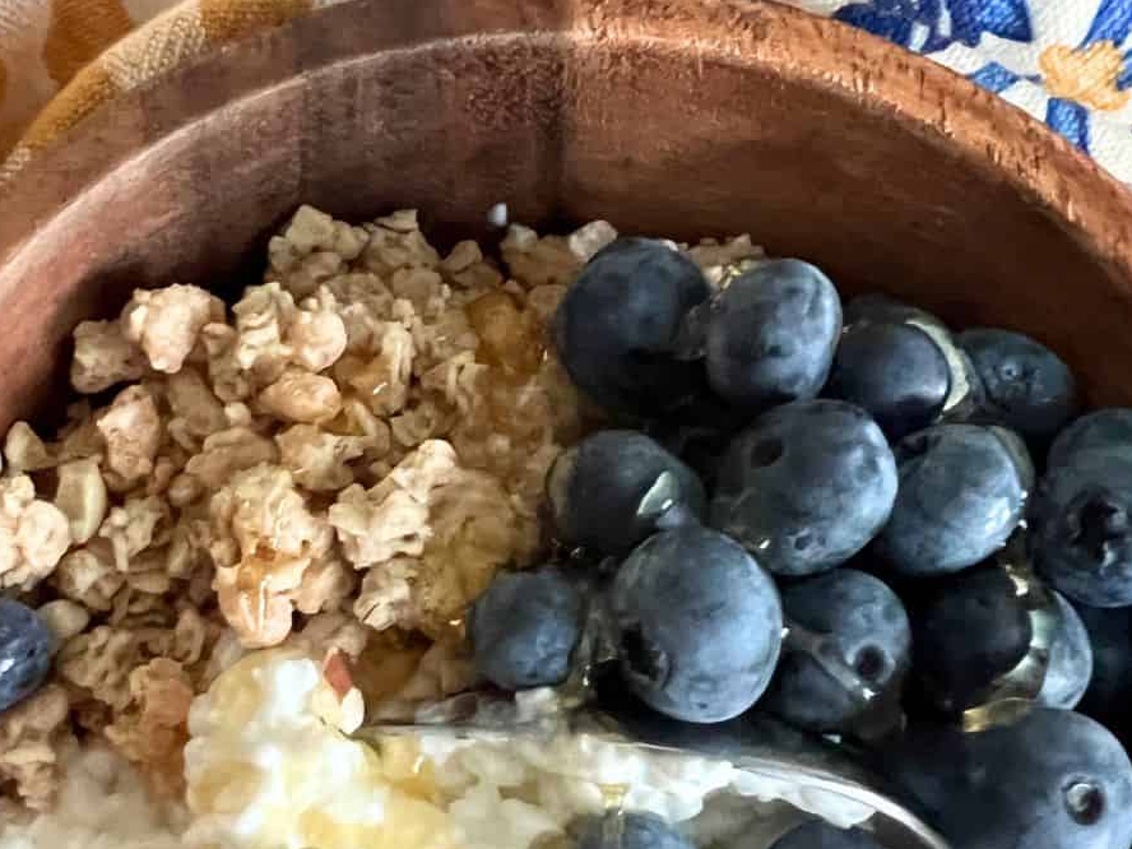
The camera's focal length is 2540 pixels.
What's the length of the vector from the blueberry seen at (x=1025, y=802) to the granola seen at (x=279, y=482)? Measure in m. 0.062
